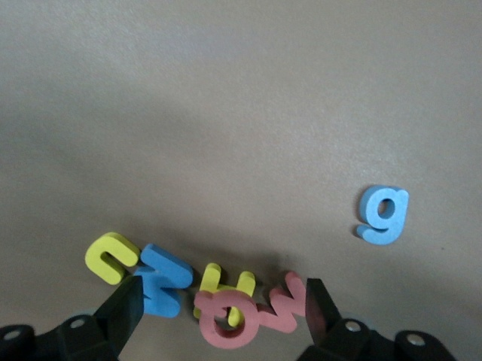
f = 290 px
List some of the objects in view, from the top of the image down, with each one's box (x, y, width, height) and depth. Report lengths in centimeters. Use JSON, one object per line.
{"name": "blue foam letter", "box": [356, 185, 53, 60], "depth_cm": 16.5}
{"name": "yellow foam letter", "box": [85, 232, 55, 53], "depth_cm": 16.0}
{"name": "blue foam letter", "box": [134, 244, 59, 73], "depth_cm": 15.8}
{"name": "yellow foam letter", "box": [194, 263, 62, 64], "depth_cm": 16.3}
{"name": "pink foam letter", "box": [258, 272, 48, 61], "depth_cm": 16.6}
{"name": "pink foam letter", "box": [194, 290, 66, 59], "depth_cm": 15.7}

